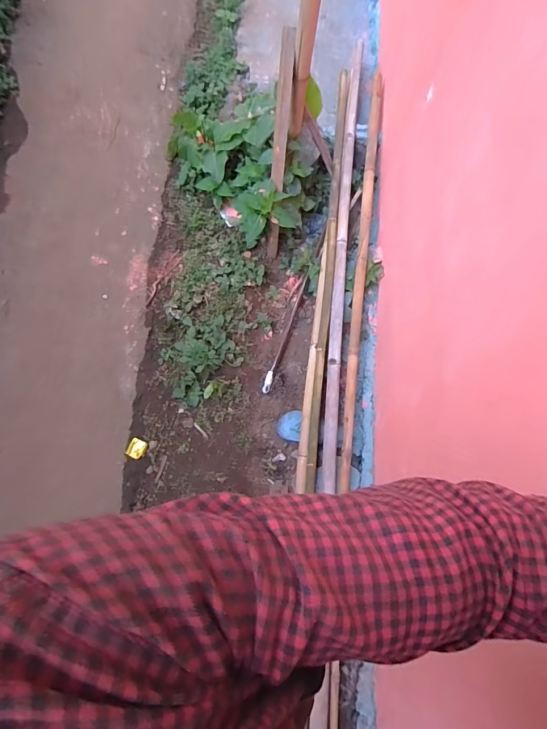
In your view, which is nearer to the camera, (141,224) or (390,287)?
(390,287)

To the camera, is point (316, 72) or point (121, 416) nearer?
point (121, 416)

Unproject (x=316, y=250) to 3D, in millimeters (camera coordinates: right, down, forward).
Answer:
(173, -461, 1566)

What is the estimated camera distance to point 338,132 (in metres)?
1.66

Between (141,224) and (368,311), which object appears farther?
(141,224)

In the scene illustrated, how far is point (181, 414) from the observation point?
140.9 cm

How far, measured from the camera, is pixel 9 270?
60.19 inches

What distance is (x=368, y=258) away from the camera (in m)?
1.50

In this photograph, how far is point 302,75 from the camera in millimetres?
1250

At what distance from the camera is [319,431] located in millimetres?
1313

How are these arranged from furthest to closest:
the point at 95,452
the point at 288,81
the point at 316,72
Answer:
1. the point at 316,72
2. the point at 95,452
3. the point at 288,81

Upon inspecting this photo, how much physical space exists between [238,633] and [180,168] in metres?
1.90

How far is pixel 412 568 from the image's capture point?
18.9 centimetres

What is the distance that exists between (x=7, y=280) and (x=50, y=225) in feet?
0.93

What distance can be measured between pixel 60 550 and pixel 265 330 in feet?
4.52

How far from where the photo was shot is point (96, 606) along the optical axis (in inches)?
4.95

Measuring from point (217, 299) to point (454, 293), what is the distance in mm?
897

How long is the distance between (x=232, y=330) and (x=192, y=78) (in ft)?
4.44

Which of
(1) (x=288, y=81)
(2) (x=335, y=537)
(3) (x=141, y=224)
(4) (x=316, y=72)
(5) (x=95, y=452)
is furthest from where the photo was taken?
(4) (x=316, y=72)

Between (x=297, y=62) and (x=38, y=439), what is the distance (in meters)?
1.52

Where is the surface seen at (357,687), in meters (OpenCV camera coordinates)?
(0.248, 0.957, 1.148)

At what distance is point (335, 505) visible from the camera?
0.670 ft

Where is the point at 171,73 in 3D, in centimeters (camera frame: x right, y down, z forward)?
(-51.2, -145.7, 194.1)
